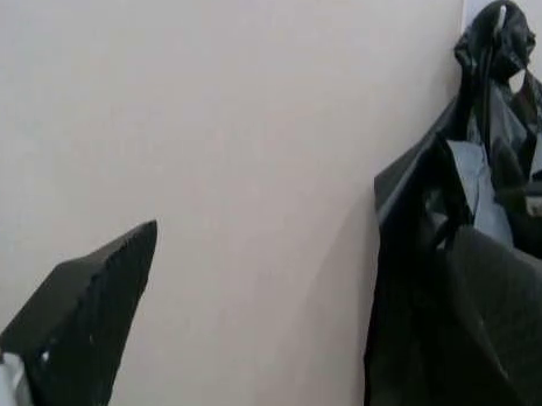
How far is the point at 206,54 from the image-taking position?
448 millimetres

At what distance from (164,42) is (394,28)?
0.269 metres

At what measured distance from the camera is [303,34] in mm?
452

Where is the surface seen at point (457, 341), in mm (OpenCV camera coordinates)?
(227, 126, 450)

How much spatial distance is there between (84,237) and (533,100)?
519 millimetres

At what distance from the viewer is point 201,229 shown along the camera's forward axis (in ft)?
1.544

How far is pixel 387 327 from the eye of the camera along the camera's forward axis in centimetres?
42.1

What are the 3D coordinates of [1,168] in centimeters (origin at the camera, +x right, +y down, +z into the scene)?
(-31.9, -3.0, 45.0)

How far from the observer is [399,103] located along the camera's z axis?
0.467 metres

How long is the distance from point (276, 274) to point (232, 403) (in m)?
0.147

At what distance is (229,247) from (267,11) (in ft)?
0.705

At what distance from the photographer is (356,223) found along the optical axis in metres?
0.480

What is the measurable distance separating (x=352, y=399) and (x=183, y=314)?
24.6 centimetres

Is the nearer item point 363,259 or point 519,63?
point 519,63

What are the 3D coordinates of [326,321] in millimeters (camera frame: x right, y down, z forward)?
(74, 117, 493)

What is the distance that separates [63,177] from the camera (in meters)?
0.455

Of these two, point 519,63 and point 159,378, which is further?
point 159,378

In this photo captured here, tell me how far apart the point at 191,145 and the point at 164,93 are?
0.053 meters

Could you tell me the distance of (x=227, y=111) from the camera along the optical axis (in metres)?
0.457

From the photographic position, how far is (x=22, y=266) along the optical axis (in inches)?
18.30
